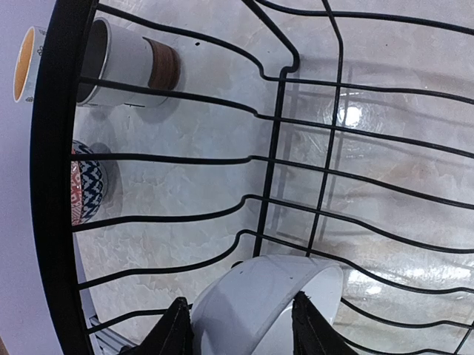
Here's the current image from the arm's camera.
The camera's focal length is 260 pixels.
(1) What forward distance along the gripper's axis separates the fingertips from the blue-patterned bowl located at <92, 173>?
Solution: 17.7 centimetres
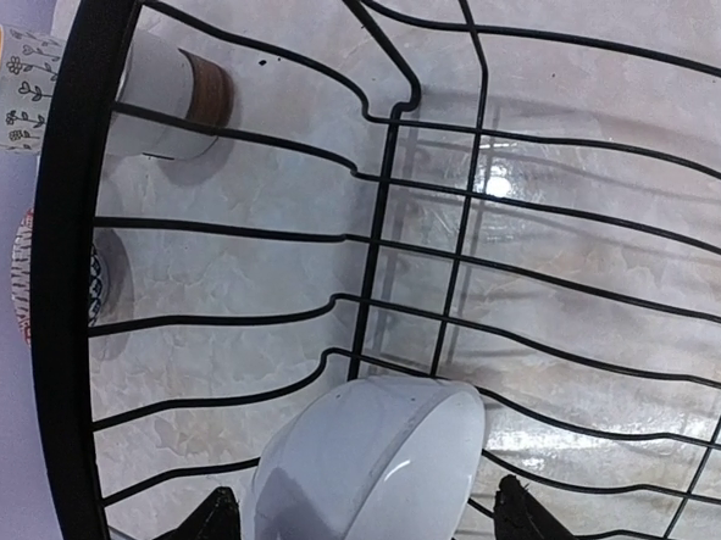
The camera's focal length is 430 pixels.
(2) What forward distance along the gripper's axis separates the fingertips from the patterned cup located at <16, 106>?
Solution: 15.8 centimetres
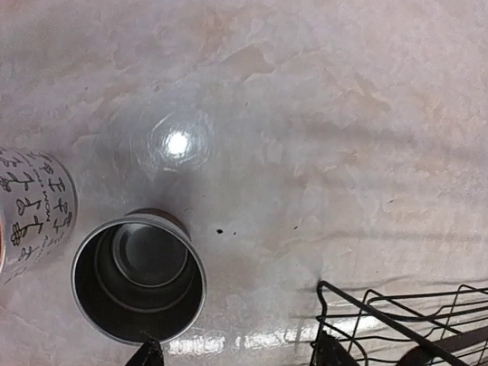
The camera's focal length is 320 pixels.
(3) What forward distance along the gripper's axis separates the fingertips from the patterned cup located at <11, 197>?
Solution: 5.4 centimetres
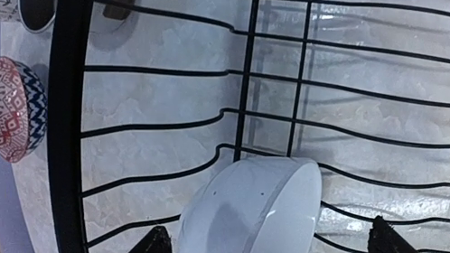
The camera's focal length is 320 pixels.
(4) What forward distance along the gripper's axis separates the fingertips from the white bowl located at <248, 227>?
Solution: 2.1 centimetres
